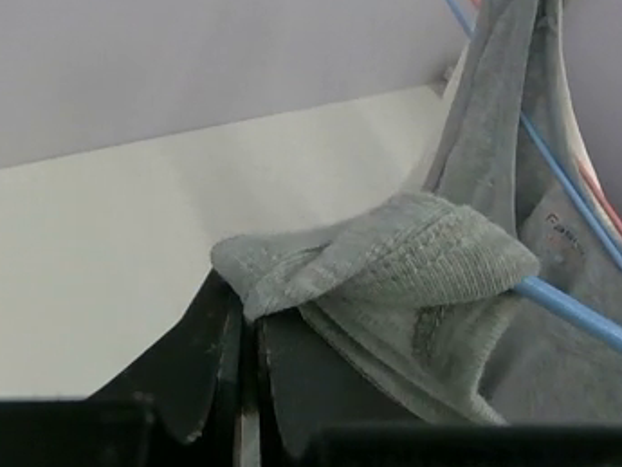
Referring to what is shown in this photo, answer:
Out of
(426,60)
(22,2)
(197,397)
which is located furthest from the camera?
(426,60)

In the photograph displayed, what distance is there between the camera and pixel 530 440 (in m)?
0.035

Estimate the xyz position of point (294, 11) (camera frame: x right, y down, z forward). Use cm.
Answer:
(-1.6, -21.1, 65.9)

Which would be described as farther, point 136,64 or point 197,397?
point 136,64

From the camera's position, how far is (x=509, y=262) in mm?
121

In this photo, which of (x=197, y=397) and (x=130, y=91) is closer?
(x=197, y=397)

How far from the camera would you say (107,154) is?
2.267 ft

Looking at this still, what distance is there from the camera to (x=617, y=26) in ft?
2.447

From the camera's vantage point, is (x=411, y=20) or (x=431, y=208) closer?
(x=431, y=208)

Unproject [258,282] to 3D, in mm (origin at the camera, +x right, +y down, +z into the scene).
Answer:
(-9, 8, 118)

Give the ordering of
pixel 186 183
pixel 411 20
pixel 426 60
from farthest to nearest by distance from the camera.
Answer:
1. pixel 426 60
2. pixel 411 20
3. pixel 186 183

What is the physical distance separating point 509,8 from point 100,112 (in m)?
0.405

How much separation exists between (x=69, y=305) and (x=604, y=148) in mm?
592

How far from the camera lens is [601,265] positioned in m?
0.364

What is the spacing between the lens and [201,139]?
0.730 m

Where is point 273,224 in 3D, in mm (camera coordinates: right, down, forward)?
(-38, -10, 692)

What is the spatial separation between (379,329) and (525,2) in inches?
11.98

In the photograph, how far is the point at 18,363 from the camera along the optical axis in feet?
1.817

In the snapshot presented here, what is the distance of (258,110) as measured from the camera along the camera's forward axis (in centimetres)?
75.9

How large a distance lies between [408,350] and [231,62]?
0.588m

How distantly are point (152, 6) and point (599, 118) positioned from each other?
0.505 meters

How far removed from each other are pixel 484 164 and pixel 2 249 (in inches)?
16.51

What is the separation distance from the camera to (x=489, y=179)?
1.374ft
